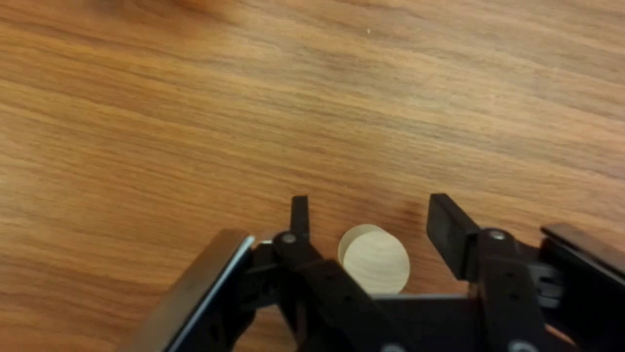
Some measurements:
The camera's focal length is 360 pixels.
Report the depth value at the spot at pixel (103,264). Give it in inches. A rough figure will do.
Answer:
The depth is 8 in.
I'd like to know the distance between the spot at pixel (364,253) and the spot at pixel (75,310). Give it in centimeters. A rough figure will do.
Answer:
Approximately 16 cm.
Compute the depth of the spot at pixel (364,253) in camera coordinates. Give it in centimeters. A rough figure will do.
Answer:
Depth: 16 cm.
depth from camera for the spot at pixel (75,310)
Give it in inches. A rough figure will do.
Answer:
It's roughly 8 in from the lens.
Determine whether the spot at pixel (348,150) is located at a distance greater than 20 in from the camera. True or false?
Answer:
False.
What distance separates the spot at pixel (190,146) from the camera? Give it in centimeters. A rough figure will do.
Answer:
19 cm from the camera.
